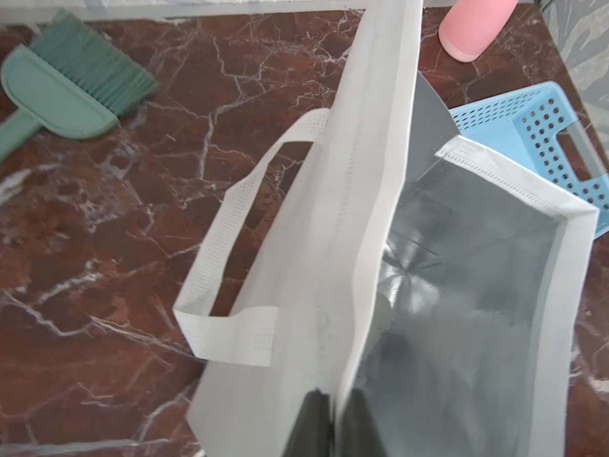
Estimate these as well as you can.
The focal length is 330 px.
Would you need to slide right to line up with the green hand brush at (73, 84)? No
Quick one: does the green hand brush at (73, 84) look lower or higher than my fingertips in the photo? Higher
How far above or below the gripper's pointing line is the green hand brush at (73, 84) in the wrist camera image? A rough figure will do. 0.05 metres up
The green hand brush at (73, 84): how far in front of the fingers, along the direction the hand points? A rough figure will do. 0.32 metres
